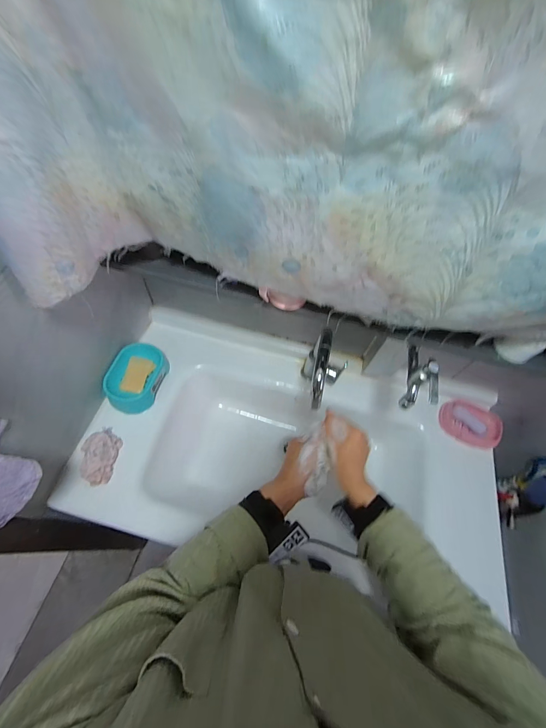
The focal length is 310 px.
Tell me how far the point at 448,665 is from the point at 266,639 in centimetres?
21.0

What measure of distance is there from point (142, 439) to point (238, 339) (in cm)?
32.8

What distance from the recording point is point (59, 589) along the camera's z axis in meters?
1.167

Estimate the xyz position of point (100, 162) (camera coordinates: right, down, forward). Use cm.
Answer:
(-21.3, -24.9, 38.3)

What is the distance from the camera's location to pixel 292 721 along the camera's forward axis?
21.2cm

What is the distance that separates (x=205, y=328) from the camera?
0.779m

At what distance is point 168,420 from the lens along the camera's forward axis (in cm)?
75.8

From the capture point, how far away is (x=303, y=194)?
1.120 ft

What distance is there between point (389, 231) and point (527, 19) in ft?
0.545

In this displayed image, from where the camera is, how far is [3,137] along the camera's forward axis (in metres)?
0.303

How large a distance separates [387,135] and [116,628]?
20.46 inches

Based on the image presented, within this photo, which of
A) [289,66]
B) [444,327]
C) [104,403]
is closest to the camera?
[289,66]

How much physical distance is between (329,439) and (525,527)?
3.719ft

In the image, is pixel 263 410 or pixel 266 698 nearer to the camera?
pixel 266 698

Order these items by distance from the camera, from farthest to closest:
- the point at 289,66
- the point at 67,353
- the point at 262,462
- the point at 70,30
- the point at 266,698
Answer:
the point at 262,462, the point at 67,353, the point at 70,30, the point at 289,66, the point at 266,698

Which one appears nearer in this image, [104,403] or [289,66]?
[289,66]

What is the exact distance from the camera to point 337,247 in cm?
37.9

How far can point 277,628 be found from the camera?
299 millimetres

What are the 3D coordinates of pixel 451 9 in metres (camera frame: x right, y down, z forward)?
(0.119, -0.238, 0.209)

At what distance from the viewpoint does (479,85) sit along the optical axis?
239 millimetres

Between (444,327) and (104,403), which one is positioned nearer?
(444,327)

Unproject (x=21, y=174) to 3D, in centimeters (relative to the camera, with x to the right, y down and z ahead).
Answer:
(-26.7, -20.1, 32.9)

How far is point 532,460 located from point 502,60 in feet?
4.018
